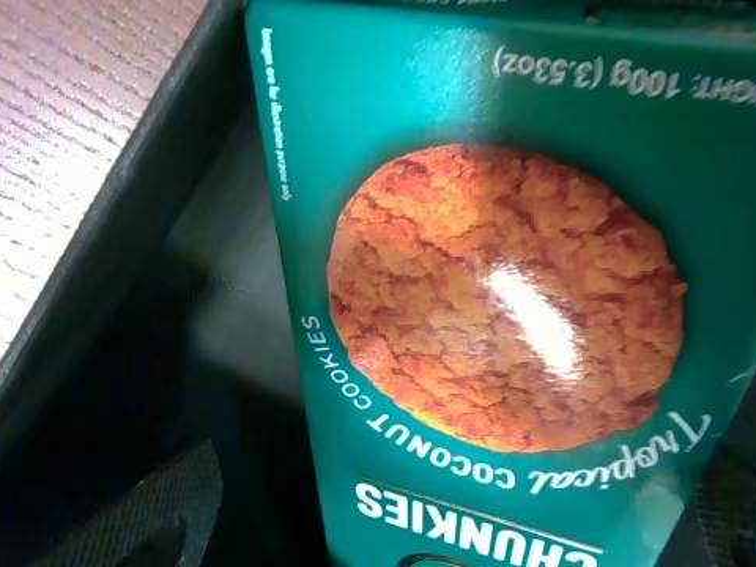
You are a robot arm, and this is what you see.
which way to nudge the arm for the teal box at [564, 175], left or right right
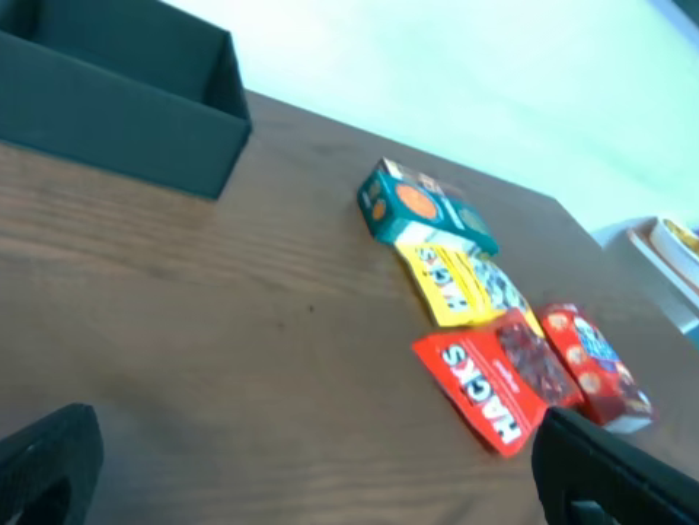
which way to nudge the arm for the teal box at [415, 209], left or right right
